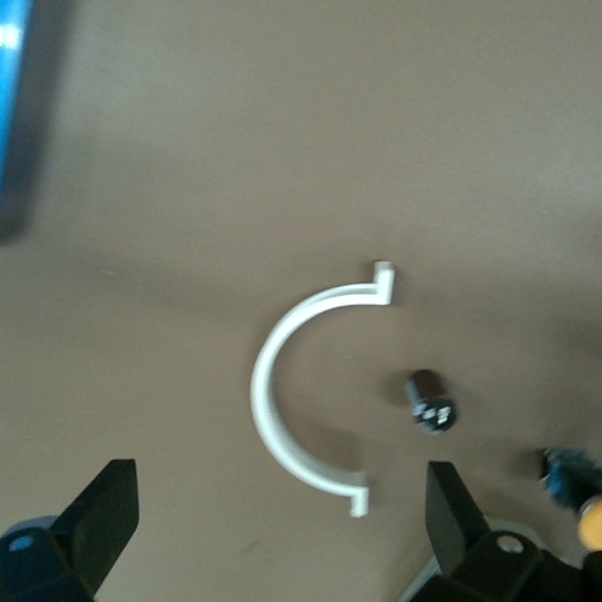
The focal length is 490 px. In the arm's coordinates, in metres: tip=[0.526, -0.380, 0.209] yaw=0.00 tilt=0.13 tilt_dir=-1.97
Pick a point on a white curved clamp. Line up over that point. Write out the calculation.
White curved clamp: at (321, 475)
Spot straight below the gripper: (312, 327)
Error right in the picture ≈ 0.005 m
Error up in the picture ≈ -0.116 m
Picture right, in the arm's axes = (cos(yaw), sin(yaw)) = (cos(0.00), sin(0.00)) = (1.000, 0.000)
Picture up, in the arm's axes = (-sin(yaw), cos(yaw)) = (0.000, 1.000)
Move = error right × picture right + error up × picture up = 0.005 × (1.000, 0.000) + (-0.116) × (0.000, 1.000) = (0.005, -0.116) m
Goal = tip + move = (0.526, -0.380) + (0.005, -0.116) = (0.531, -0.496) m
Distance to move = √(0.005² + (-0.116)²) = 0.116 m
Lined up to begin with (within 0.02 m)? 0.116 ≥ 0.02, so no
